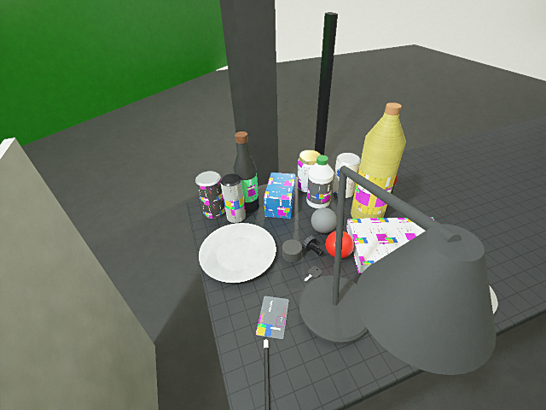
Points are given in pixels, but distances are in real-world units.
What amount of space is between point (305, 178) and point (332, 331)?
17.48 inches

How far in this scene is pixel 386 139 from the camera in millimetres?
617

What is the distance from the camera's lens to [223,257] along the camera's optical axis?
0.697 meters

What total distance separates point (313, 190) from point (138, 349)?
876 mm

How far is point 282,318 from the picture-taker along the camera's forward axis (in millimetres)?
577

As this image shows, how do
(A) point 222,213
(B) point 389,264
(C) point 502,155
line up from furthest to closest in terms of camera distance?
(C) point 502,155 > (A) point 222,213 > (B) point 389,264

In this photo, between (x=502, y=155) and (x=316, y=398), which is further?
(x=502, y=155)

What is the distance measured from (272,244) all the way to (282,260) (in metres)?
0.046

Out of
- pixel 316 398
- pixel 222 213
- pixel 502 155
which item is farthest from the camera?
pixel 502 155

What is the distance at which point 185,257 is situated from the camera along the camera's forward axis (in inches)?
65.54

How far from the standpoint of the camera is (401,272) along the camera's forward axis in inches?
9.48

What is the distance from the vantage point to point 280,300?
1.994 ft

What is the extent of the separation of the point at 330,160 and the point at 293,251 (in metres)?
1.874

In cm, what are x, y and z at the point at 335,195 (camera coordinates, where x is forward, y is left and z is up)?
(86.6, -19.0, 3.0)

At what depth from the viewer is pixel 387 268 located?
10.19 inches

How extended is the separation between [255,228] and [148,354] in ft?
2.655

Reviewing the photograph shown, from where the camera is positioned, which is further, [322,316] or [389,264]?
[322,316]

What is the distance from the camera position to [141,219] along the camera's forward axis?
6.330 ft

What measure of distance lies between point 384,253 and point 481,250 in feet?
1.503

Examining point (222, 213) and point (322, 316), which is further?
point (222, 213)

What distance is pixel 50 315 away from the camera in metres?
0.582

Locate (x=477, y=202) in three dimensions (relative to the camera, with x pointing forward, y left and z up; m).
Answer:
(0.831, -0.594, 0.009)

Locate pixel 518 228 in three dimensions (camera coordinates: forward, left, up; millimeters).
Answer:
(746, -641, -61)
